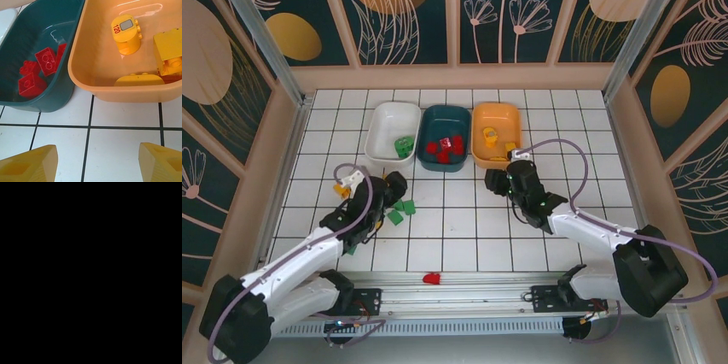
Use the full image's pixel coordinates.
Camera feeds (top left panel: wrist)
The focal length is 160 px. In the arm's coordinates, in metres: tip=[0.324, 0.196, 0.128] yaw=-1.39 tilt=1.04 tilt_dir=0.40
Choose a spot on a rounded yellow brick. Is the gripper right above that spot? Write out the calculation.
Rounded yellow brick: at (126, 33)
Going straight down, the gripper lands at: (131, 169)
Offset right in the picture ≈ 0.026 m, after correcting for the viewing angle (in raw pixels, the point is left of the landing spot)
Offset up in the picture ≈ 0.185 m
Picture right, in the arm's axes = (cos(yaw), sin(yaw)) = (cos(-1.39), sin(-1.39)) = (0.180, -0.984)
Picture up, in the arm's axes = (-sin(yaw), cos(yaw)) = (0.984, 0.180)
Move = offset right × picture right + offset up × picture up = 0.026 × (0.180, -0.984) + 0.185 × (0.984, 0.180) = (0.187, 0.008) m
New position = tip + move = (0.324, 0.196) + (0.187, 0.008) = (0.511, 0.204) m
Length of the move = √(0.187² + 0.008²) = 0.187 m
Lined up (within 0.02 m)? 0.187 ≥ 0.02, so no
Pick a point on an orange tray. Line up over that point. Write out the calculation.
Orange tray: at (86, 74)
Going straight down, the gripper lands at: (131, 169)
Offset right in the picture ≈ -0.046 m
Offset up in the picture ≈ 0.136 m
Picture right, in the arm's axes = (cos(yaw), sin(yaw)) = (cos(-1.39), sin(-1.39)) = (0.180, -0.984)
Picture up, in the arm's axes = (-sin(yaw), cos(yaw)) = (0.984, 0.180)
Move = offset right × picture right + offset up × picture up = -0.046 × (0.180, -0.984) + 0.136 × (0.984, 0.180) = (0.126, 0.070) m
New position = tip + move = (0.324, 0.196) + (0.126, 0.070) = (0.450, 0.266) m
Length of the move = √(0.126² + 0.070²) = 0.144 m
Already lined up (within 0.02 m)? 0.144 ≥ 0.02, so no
